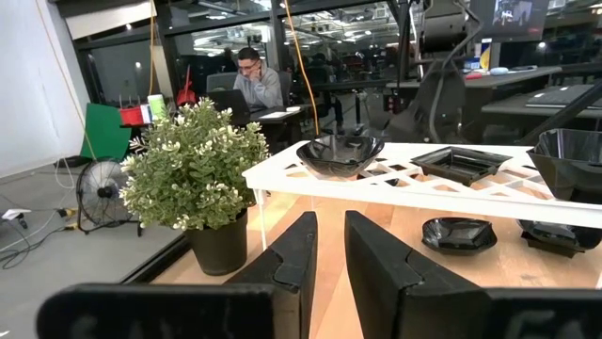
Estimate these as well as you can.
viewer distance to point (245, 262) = 41.7 centimeters
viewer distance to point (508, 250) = 38.4 centimeters
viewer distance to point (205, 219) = 32.4 centimeters
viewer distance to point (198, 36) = 384.7 centimeters
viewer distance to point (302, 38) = 349.7 centimeters
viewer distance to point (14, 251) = 237.0 centimeters
